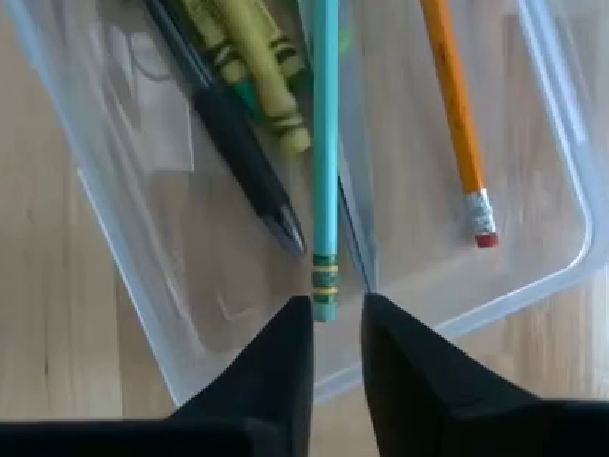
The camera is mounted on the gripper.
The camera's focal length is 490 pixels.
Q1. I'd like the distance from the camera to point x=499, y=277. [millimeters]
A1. 174 mm

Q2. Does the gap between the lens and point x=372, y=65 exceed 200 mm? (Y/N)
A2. N

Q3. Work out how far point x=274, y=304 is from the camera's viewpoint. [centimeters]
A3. 15.2 cm

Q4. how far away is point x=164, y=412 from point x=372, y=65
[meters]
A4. 0.127 m

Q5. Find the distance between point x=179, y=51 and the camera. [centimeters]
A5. 13.8 cm

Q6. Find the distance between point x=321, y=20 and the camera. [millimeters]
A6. 131 mm

